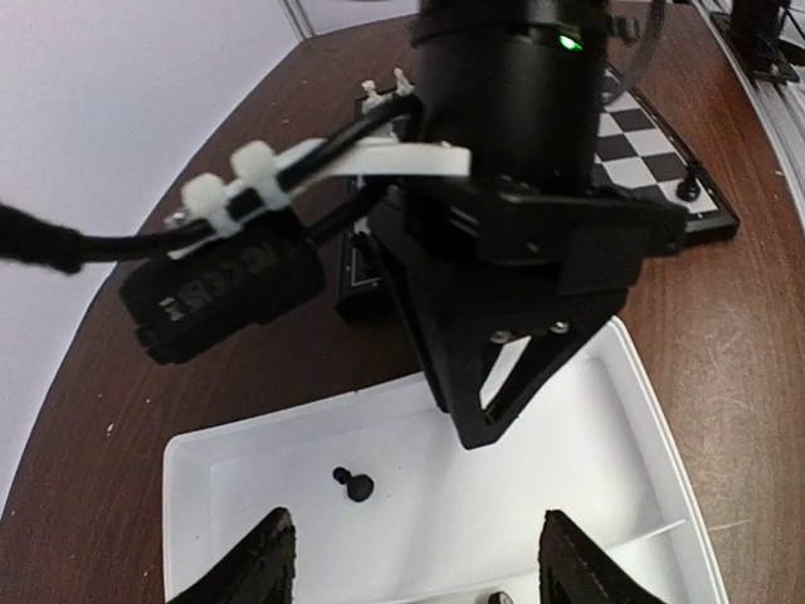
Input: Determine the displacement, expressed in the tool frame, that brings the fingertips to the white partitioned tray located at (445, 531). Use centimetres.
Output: Right by 1.4 centimetres; down by 9.3 centimetres; forward by 6.9 centimetres.
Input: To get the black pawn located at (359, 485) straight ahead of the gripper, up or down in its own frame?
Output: Down.
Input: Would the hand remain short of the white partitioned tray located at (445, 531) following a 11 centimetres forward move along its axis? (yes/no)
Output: No.
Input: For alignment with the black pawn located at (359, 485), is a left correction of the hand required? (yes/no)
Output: Yes.
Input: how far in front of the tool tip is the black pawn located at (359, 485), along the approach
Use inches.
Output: Approximately 3.7 inches.
